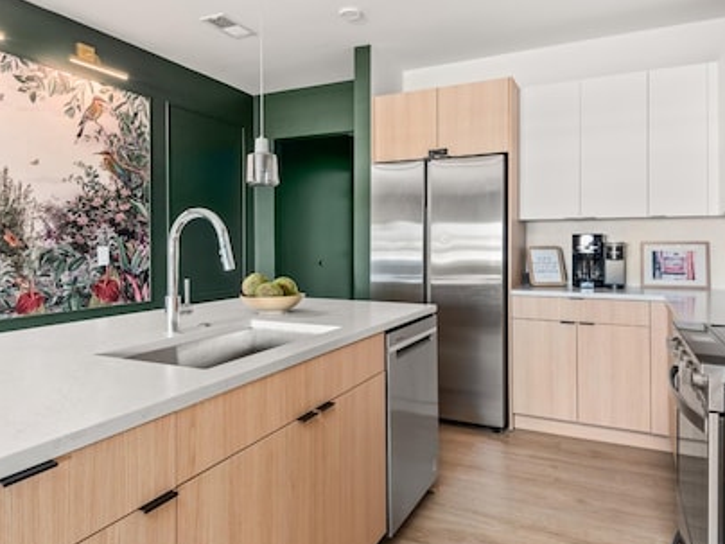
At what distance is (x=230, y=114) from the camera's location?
4.60 metres

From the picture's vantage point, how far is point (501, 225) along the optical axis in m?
3.34

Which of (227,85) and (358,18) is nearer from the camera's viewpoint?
(358,18)

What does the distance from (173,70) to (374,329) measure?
3.19 m

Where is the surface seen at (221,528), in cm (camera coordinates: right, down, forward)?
(-32, 57, 116)

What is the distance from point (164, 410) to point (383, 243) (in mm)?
2843

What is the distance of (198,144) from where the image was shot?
420 centimetres

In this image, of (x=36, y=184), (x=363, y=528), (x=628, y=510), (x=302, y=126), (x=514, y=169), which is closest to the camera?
(x=363, y=528)

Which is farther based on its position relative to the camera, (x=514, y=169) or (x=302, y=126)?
(x=302, y=126)

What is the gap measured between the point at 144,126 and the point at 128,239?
2.86ft

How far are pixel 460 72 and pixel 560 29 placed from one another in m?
0.85

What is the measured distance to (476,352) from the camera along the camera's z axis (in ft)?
11.3

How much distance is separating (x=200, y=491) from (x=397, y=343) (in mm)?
1095

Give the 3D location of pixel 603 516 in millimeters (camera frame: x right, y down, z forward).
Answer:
(1083, 1090, 2390)

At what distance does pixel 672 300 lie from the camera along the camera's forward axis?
2823 millimetres

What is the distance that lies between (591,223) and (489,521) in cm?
228

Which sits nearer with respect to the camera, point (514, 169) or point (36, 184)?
point (36, 184)

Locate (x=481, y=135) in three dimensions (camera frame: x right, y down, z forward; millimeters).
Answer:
(814, -945, 3405)

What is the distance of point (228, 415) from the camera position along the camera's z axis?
46.0 inches

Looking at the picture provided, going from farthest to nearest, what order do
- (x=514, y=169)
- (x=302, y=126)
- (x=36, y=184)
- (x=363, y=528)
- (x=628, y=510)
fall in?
(x=302, y=126) > (x=514, y=169) > (x=36, y=184) > (x=628, y=510) > (x=363, y=528)

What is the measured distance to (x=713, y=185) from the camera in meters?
3.12

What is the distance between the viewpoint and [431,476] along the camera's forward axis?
2.47 metres

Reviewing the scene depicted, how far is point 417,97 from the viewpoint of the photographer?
3573 mm
